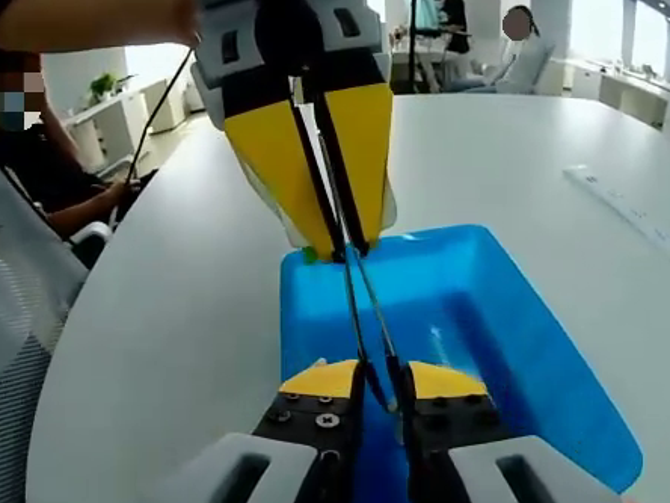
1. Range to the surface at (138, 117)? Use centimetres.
That's 269.2 cm.
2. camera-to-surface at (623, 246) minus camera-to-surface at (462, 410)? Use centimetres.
13.3 cm farther.
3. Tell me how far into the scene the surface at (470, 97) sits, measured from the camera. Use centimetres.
About 65.4 cm.
